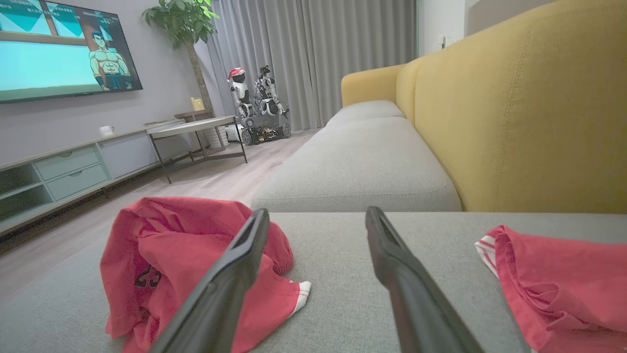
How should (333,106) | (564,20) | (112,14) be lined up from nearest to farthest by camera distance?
(564,20), (112,14), (333,106)

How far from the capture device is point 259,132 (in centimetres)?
332.0

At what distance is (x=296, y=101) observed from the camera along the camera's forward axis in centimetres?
372.9

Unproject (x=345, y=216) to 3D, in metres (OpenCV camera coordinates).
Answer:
(0.058, 0.037, 0.442)

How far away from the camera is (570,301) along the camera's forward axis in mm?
162

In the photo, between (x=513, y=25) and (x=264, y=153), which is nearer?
(x=513, y=25)

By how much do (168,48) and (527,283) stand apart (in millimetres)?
3861

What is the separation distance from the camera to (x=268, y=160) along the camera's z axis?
239.7 centimetres

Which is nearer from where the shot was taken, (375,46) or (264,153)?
(264,153)

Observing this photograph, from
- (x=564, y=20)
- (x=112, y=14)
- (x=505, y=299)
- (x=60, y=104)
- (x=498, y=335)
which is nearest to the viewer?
(x=498, y=335)

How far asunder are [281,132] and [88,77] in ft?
6.70

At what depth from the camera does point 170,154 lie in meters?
2.50

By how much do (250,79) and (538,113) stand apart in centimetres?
397.4

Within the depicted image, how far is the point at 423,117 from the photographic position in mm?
1095

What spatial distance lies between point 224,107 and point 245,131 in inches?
34.11

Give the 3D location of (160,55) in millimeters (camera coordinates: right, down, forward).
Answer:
(-1821, -1666, 2802)

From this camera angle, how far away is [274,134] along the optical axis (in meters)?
3.37

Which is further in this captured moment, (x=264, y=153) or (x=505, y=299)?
(x=264, y=153)

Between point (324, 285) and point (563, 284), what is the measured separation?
0.22 meters

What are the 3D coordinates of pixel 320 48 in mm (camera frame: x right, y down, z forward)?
(94, -2069, 3359)

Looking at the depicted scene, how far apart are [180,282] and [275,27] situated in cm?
401.4

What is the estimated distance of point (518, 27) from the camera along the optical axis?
0.40m

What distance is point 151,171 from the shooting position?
8.792 feet
